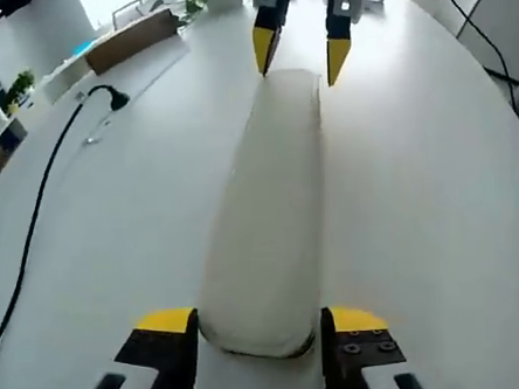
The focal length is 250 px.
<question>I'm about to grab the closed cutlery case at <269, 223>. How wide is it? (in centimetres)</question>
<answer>Approx. 6 cm.</answer>
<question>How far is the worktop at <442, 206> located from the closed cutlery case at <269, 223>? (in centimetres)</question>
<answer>Approx. 13 cm.</answer>
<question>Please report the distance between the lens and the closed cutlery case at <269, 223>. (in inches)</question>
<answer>Approx. 5 in.</answer>
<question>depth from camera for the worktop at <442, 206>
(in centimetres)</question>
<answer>Approx. 15 cm.</answer>
